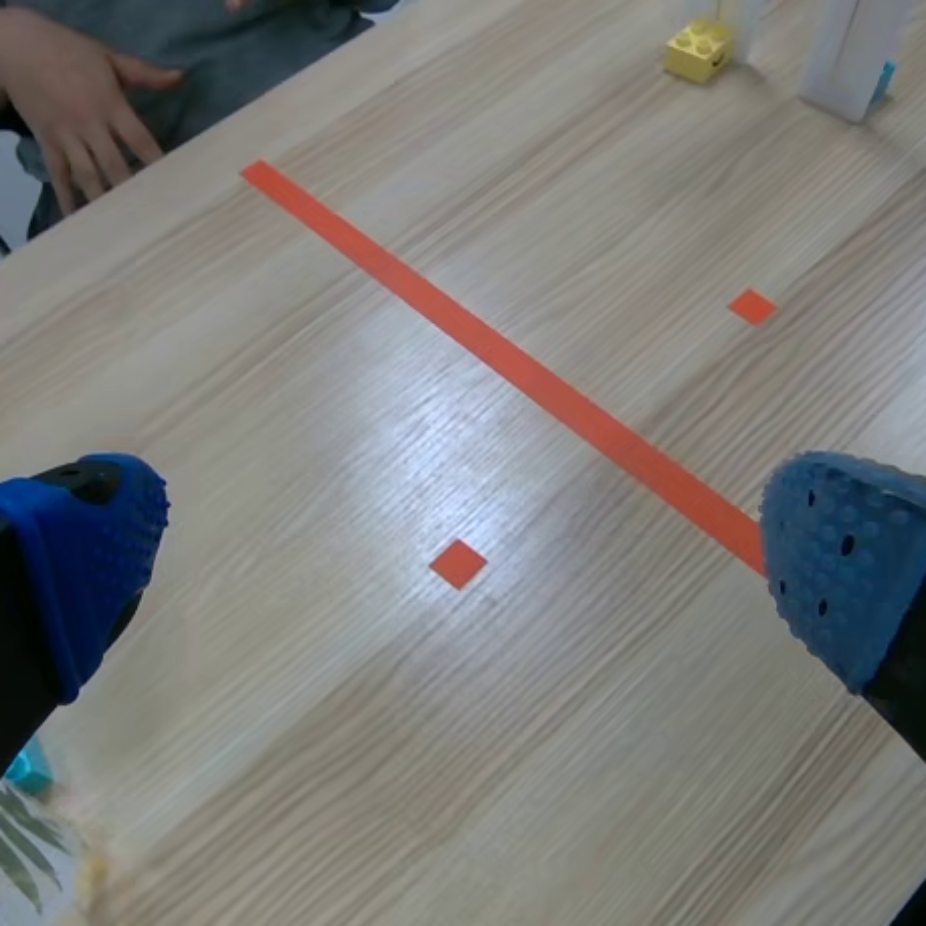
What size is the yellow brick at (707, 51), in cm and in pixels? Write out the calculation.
Actual size ≈ 4.3 cm
Edges: (666, 51), (730, 51)
Size in the image = 730 - 666 = 64 px
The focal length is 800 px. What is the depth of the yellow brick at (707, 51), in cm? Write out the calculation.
Distance from the camera = focal length · actual size / size in the image = 800 · 4.3 / 64 = 53.8 cm
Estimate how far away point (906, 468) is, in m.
0.367
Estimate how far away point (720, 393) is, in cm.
40.4
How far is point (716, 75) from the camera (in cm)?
52.9
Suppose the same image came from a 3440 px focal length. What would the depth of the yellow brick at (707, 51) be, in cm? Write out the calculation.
Distance from the camera = focal length · actual size / size in the image = 3440 · 4.3 / 64 = 231.1 cm
